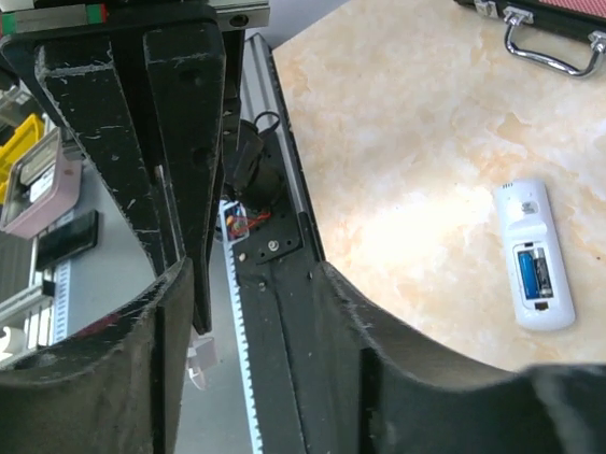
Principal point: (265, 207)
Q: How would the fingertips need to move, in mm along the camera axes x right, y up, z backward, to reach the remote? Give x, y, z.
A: 246, -61, -254
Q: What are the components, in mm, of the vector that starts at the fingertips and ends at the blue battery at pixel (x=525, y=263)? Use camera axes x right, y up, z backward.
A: 241, -30, -272
